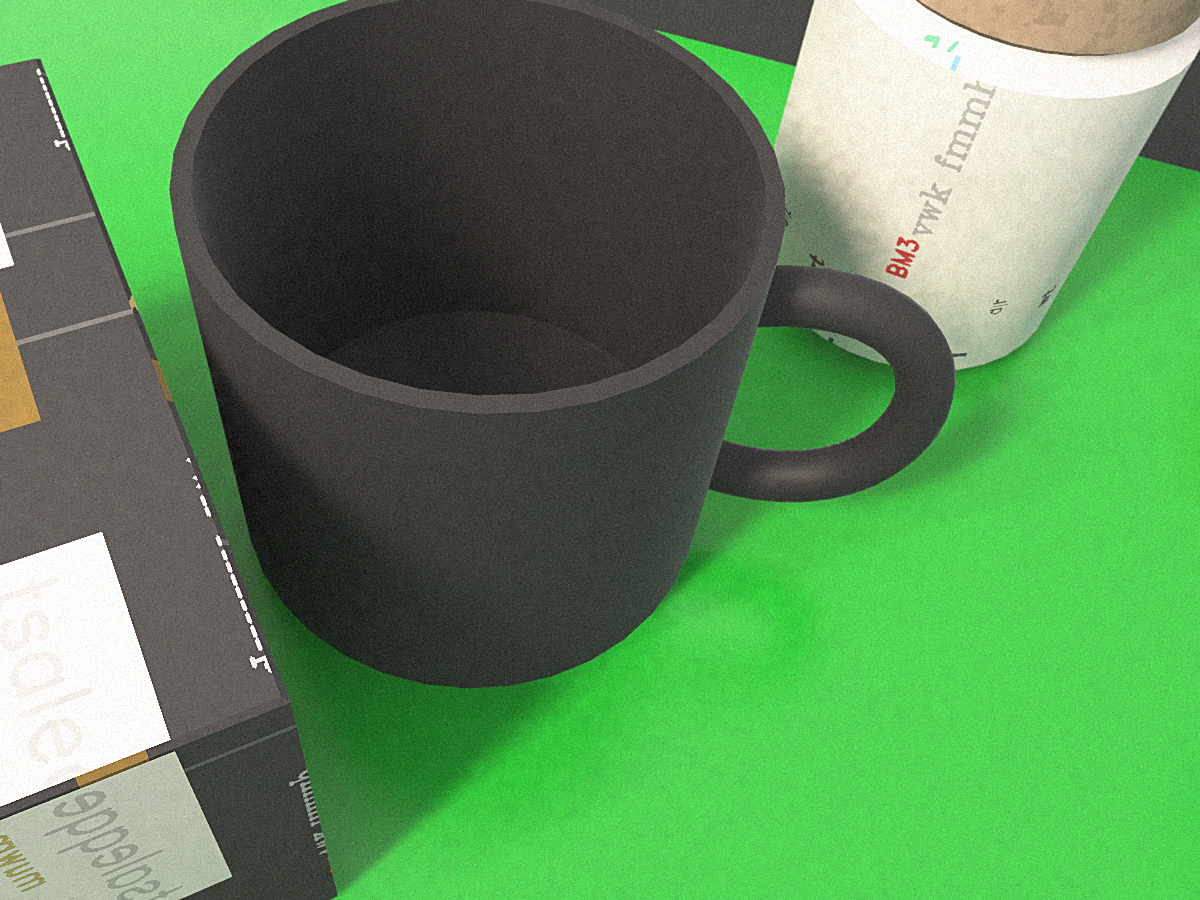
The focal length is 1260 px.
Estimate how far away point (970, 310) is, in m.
0.265
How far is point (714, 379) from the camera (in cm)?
18.4
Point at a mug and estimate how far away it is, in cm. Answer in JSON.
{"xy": [501, 275], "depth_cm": 27.1}
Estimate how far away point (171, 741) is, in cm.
14.1
